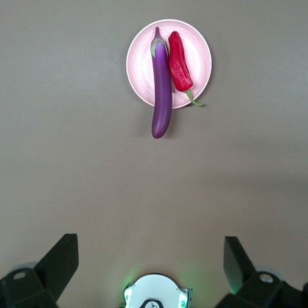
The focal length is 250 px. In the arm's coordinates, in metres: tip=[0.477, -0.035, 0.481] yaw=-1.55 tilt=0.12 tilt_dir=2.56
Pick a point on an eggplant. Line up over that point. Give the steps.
Eggplant: pixel (162, 89)
Spot straight below the gripper: (175, 145)
Error right in the picture ≈ -0.026 m
Error up in the picture ≈ 0.137 m
Picture right, in the arm's axes = (cos(yaw), sin(yaw)) = (cos(-1.55), sin(-1.55)) = (0.021, -1.000)
Picture up, in the arm's axes = (-sin(yaw), cos(yaw)) = (1.000, 0.021)
Move = error right * picture right + error up * picture up = -0.026 * (0.021, -1.000) + 0.137 * (1.000, 0.021) = (0.136, 0.029) m
Goal = tip + move = (0.477, -0.035) + (0.136, 0.029) = (0.613, -0.006) m
Length of the move = sqrt(0.136^2 + 0.029^2) = 0.139 m
Lined up before moving (within 0.02 m)? 0.139 >= 0.02, so no
